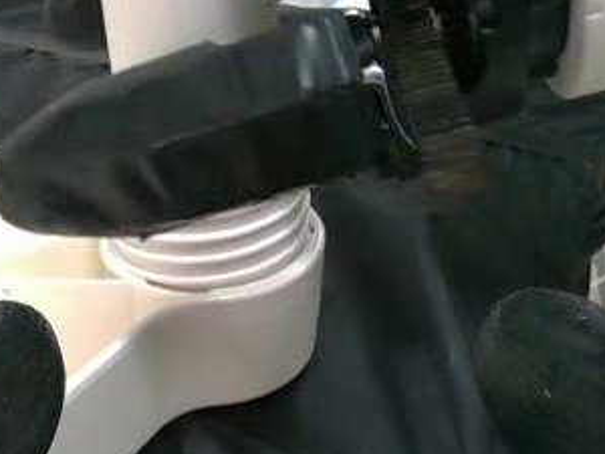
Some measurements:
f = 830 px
**Is the camera closer to the spot at x=325, y=172 than to the spot at x=468, y=285? Write 1 for yes and 0 for no.**
1

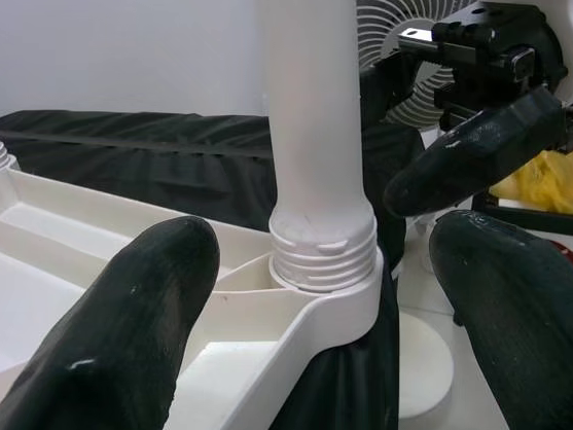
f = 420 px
**Is the camera closer to the spot at x=339, y=82 than to the spot at x=93, y=226? Write 1 for yes and 0 for no.**
1

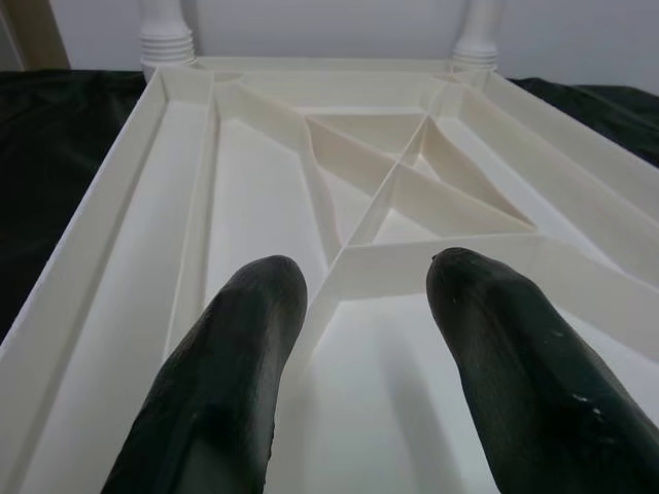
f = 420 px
**Is the camera closer to the spot at x=213, y=181 than to the spot at x=323, y=401? Write 1 for yes and 0 for no.**
0

